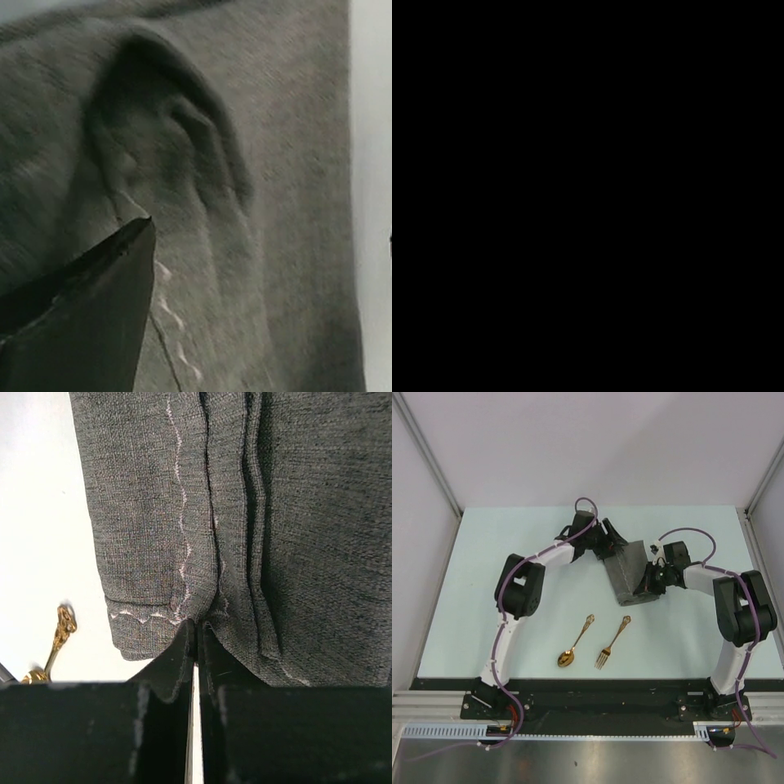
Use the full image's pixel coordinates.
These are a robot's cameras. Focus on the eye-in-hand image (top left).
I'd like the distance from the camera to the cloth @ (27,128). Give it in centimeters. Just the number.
12.9

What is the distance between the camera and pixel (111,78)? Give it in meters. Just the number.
0.145

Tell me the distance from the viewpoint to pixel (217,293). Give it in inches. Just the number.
7.8

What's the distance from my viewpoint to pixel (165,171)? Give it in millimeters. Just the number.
163

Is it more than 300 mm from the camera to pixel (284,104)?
Nope.

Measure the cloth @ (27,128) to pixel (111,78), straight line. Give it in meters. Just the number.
0.027

